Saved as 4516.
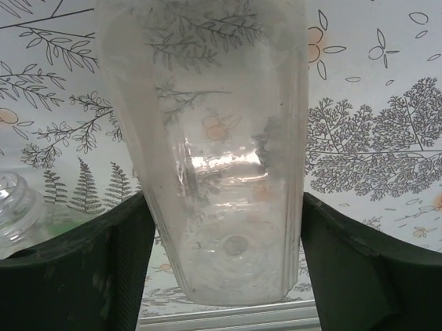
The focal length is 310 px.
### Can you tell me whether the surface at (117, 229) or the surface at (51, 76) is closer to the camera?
surface at (117, 229)

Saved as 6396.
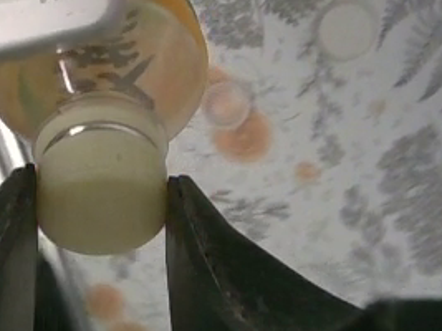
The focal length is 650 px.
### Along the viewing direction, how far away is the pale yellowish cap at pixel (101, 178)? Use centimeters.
13.4

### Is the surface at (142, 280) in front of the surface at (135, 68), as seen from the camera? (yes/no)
No

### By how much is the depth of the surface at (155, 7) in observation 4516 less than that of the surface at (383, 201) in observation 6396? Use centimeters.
36.7

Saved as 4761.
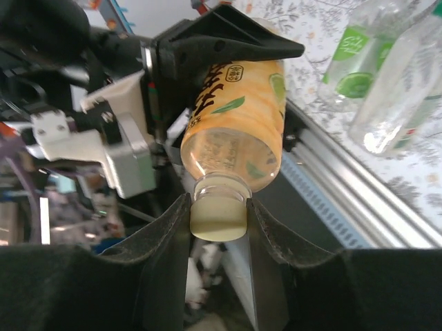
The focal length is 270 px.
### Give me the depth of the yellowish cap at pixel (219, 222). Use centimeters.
13.9

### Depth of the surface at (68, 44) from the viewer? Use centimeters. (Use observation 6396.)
12.5

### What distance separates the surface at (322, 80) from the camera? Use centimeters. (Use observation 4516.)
14.9

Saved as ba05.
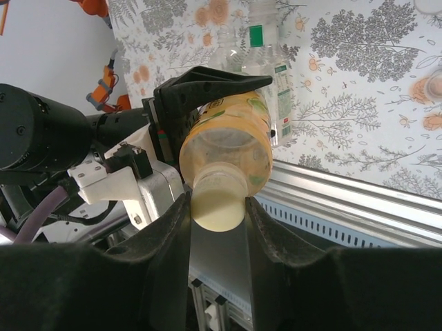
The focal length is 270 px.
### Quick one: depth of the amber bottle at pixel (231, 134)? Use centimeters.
16.8

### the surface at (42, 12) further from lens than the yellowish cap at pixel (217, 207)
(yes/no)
Yes

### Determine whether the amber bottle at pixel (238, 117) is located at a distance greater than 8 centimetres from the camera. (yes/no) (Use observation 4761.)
Yes

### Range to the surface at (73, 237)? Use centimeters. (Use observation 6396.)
14.1

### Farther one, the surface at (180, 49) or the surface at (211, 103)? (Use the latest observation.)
surface at (180, 49)

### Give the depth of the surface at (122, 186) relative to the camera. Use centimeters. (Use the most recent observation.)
15.4

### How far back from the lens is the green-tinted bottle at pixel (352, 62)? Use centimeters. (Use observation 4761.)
33.3

